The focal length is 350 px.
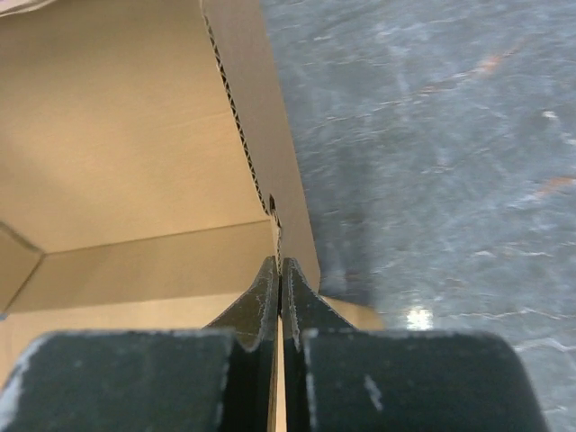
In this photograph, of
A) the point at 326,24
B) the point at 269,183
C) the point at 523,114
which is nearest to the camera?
the point at 269,183

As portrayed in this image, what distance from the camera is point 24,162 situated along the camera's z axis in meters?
0.23

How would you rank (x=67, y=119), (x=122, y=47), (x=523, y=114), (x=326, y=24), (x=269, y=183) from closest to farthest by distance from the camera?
(x=269, y=183) → (x=122, y=47) → (x=67, y=119) → (x=523, y=114) → (x=326, y=24)

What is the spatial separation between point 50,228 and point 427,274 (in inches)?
11.61

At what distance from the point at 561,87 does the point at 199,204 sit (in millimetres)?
269

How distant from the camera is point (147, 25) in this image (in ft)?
0.54

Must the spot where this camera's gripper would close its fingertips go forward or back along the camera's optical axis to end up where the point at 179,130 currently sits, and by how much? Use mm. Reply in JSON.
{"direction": "forward", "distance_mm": 60}

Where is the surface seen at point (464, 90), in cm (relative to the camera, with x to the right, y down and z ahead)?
(13.3, -9.4, 26.0)

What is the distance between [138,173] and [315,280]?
13.9cm

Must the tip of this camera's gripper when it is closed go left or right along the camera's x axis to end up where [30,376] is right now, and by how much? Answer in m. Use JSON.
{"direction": "left", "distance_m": 0.021}

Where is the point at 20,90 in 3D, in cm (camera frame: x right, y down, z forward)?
(-14.7, -7.0, 19.2)

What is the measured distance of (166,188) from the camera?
0.25 metres

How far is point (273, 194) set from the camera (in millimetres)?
145

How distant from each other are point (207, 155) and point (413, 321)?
0.18 meters

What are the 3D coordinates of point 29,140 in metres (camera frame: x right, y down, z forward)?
(-0.162, -0.048, 0.220)

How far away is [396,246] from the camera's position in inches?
9.88

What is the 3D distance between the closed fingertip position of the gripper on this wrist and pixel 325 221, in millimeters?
123

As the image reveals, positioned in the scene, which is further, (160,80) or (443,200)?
(443,200)

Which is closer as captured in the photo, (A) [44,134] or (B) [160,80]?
(B) [160,80]

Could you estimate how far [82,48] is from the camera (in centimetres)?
17.3

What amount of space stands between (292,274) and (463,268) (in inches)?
6.55

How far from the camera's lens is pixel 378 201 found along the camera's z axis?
260mm

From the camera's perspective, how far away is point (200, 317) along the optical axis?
0.24m

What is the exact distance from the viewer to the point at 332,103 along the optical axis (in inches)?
11.15

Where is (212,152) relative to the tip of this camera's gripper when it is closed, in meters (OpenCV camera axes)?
(-0.044, -0.061, 0.071)

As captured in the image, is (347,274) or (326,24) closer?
(347,274)

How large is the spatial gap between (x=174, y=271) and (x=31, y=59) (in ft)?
0.51
